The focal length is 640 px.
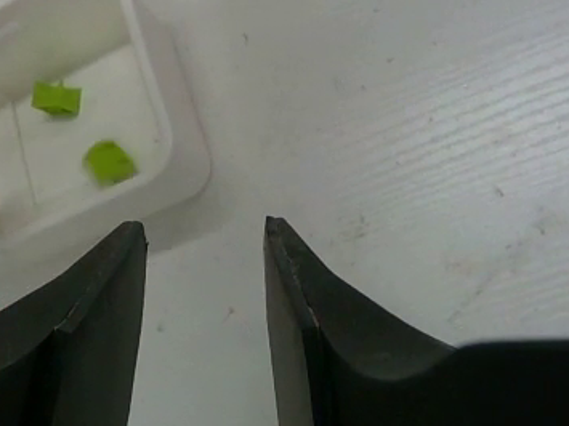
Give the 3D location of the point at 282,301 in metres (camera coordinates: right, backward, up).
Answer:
(0.000, -0.100, -0.014)

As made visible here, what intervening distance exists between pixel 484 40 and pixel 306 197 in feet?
0.30

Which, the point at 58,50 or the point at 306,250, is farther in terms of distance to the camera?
the point at 58,50

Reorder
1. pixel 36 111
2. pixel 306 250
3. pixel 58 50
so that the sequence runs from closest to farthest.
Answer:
pixel 306 250
pixel 58 50
pixel 36 111

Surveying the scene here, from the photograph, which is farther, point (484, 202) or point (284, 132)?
point (284, 132)

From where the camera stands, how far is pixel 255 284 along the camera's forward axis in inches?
10.26

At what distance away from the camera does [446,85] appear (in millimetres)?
246

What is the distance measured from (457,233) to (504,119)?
4.5cm

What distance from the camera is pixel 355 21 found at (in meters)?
0.26

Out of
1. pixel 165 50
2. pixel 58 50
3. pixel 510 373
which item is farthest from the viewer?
pixel 58 50

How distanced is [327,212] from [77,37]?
0.14m

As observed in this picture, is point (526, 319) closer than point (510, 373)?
No

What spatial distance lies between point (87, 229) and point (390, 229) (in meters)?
0.12

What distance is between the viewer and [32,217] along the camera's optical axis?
293mm

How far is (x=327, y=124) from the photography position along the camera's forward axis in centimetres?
25.8

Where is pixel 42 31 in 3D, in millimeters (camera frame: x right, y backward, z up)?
(-105, -262, 79)

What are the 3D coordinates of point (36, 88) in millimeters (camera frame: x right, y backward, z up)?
(-116, -282, 58)

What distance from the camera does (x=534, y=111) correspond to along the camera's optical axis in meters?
0.24

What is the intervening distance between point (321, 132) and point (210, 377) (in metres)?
0.11

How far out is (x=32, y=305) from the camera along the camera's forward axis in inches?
3.67

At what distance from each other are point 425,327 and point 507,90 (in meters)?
0.09

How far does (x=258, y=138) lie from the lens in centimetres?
26.6

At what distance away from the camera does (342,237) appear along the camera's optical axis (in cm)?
25.2
